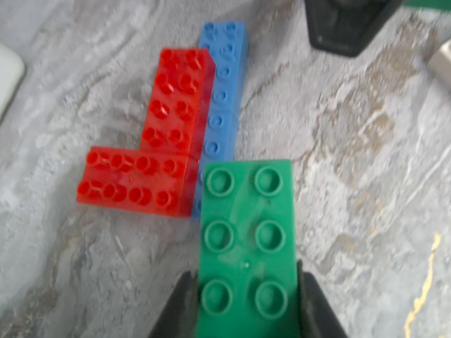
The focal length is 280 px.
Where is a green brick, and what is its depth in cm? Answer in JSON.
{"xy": [246, 324], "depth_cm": 8.1}
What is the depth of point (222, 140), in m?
0.173
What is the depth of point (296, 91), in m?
0.195
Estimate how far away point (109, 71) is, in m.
0.230
